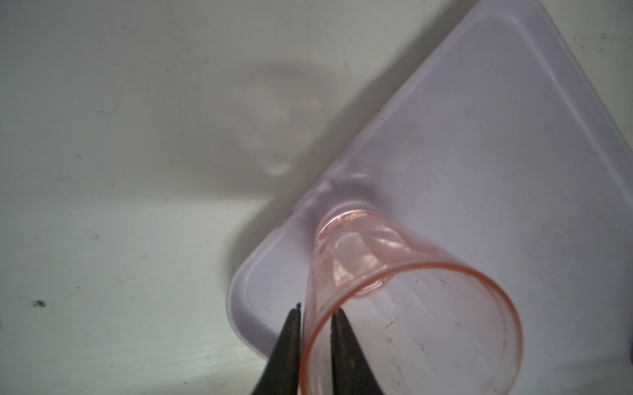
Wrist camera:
Query: For this image, determine the depth of the spot at (208, 262).
A) 140 millimetres
B) 201 millimetres
C) 97 millimetres
Result: A) 140 millimetres
Query: For this image, determine the depth of the spot at (64, 86).
A) 120 millimetres
B) 61 millimetres
Result: A) 120 millimetres
Query: For this image, determine the depth of the spot at (352, 171).
A) 292 millimetres
B) 205 millimetres
C) 144 millimetres
Result: C) 144 millimetres
Query: For this image, determine the depth of the spot at (266, 134).
A) 557 millimetres
B) 136 millimetres
C) 67 millimetres
D) 275 millimetres
Result: B) 136 millimetres
Query: For this image, determine the depth of the spot at (243, 214).
A) 14 millimetres
B) 31 millimetres
C) 139 millimetres
D) 66 millimetres
Result: C) 139 millimetres
Query: For this image, determine the depth of the spot at (206, 363).
A) 77 millimetres
B) 40 millimetres
C) 147 millimetres
D) 21 millimetres
Result: C) 147 millimetres
Query: how far away is the spot at (579, 179) from the camera in this shot
A) 347 millimetres
B) 167 millimetres
Result: B) 167 millimetres
